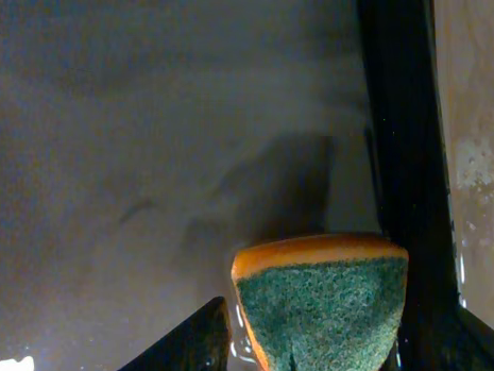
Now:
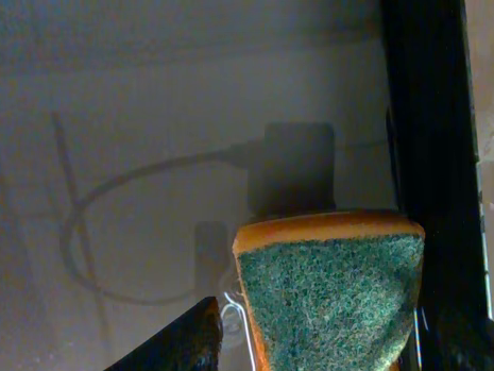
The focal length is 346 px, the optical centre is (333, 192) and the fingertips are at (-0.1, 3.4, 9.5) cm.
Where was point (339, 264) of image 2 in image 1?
[329, 285]
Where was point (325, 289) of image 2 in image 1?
[317, 309]
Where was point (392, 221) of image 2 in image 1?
[378, 245]
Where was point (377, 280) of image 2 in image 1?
[364, 300]
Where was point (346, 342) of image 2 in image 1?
[336, 358]
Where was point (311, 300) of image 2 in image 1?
[305, 318]
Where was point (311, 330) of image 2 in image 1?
[305, 345]
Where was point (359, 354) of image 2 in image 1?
[348, 369]
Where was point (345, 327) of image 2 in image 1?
[335, 344]
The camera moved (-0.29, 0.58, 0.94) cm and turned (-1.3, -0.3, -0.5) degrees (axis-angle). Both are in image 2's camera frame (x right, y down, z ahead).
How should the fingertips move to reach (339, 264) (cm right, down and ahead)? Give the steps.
In image 1: (329, 285)
Lens distortion: small
Corrected for the turn = (329, 285) rotated by (1.3, 0.3, 0.5) degrees = (330, 277)
Parallax in y = 277 - 264 = 13 px
Pixels from centre = 277 - 192 = 85 px
Depth = (focal length * move down - pixels from centre * move ahead) / parallax = (346 * 0.58 - 85 * 0.94) / 13 = (200.68 - 79.9) / 13 = 120.78 / 13 = 9.3 cm
Right of the camera = (x - centre x) * depth / focal length = (339 - 333) * 9.3 / 346 = 0.2 cm
Down from the camera = (y - centre y) * depth / focal length = (264 - 192) * 9.3 / 346 = 1.9 cm
Offset = (right, down, depth) - fingertips = (0.2, 1.9, 9.3) - (-0.1, 3.4, 9.5) = (0.3, -1.5, -0.2) cm
Between the fingers? maybe
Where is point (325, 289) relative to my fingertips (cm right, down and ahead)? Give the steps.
In image 1: (317, 309)
Lens distortion: small
Corrected for the turn = (317, 309) rotated by (1.3, 0.3, 0.5) degrees = (318, 300)
Parallax in y = 300 - 289 = 11 px
Pixels from centre = 300 - 192 = 108 px
Depth = (focal length * move down - pixels from centre * move ahead) / parallax = (346 * 0.58 - 108 * 0.94) / 11 = (200.68 - 101.52) / 11 = 99.16 / 11 = 9.0 cm
Right of the camera = (x - centre x) * depth / focal length = (325 - 333) * 9.0 / 346 = -0.2 cm
Down from the camera = (y - centre y) * depth / focal length = (289 - 192) * 9.0 / 346 = 2.5 cm
Offset = (right, down, depth) - fingertips = (-0.2, 2.5, 9.0) - (-0.1, 3.4, 9.5) = (-0.1, -0.9, -0.5) cm
Between the fingers? yes
